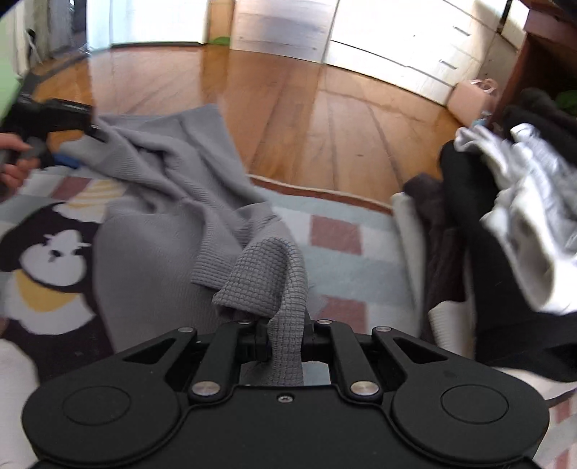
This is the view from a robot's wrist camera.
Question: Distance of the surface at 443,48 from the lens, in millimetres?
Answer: around 836 millimetres

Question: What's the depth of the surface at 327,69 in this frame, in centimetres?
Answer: around 93 centimetres

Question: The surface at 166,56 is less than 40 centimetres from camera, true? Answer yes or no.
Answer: no

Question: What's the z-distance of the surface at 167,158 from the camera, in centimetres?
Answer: around 30 centimetres

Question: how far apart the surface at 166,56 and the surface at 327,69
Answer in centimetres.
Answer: around 68 centimetres

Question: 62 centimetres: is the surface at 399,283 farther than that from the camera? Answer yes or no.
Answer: no

